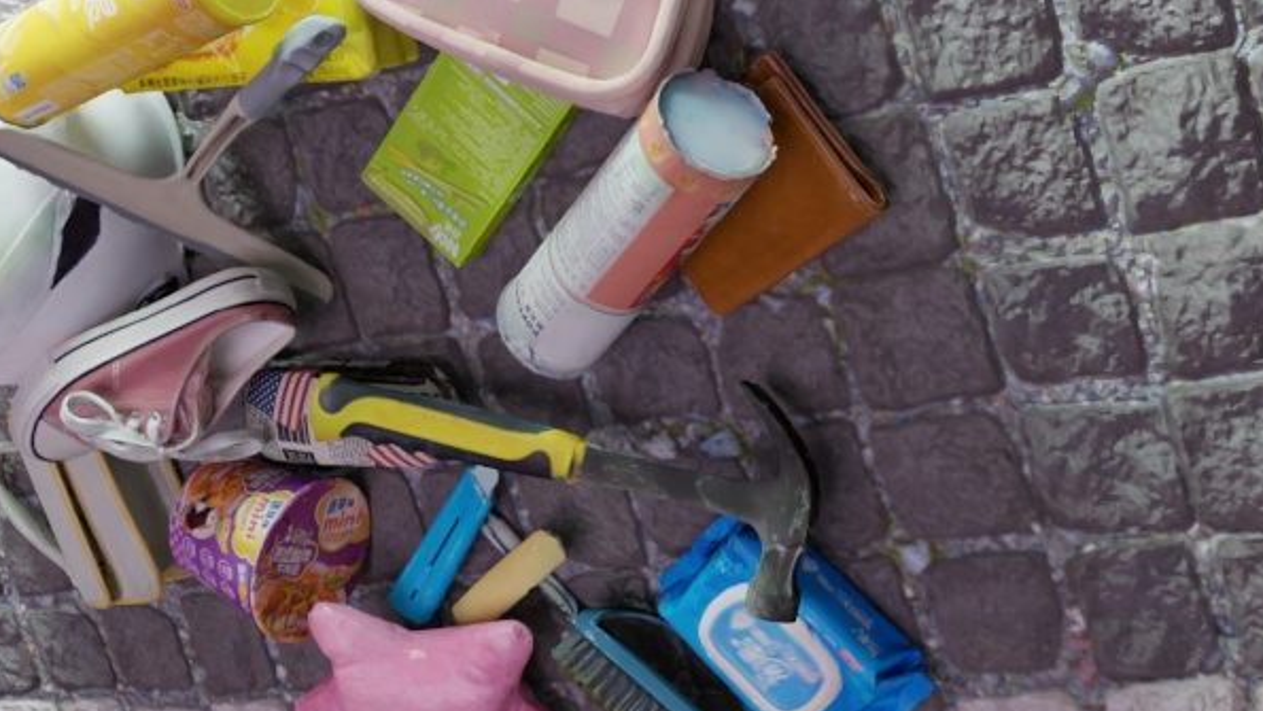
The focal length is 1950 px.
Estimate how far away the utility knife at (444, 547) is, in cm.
125.1
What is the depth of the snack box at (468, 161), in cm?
115.3
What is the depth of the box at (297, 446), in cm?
126.1
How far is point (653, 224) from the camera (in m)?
1.024
